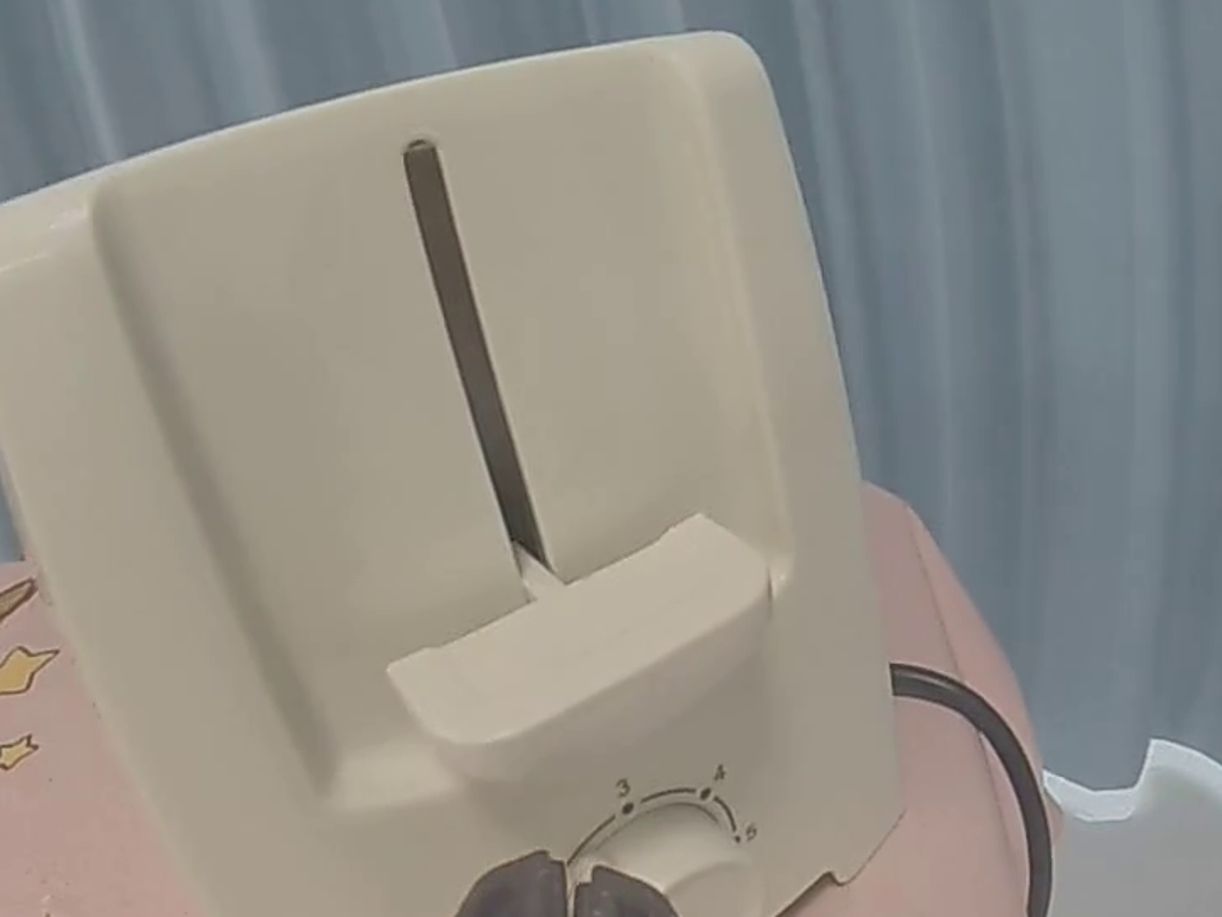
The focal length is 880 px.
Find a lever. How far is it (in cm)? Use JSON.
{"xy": [583, 659], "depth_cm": 10.6}
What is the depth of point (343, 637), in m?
0.104
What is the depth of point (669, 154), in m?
0.114
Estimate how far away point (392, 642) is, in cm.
10.7
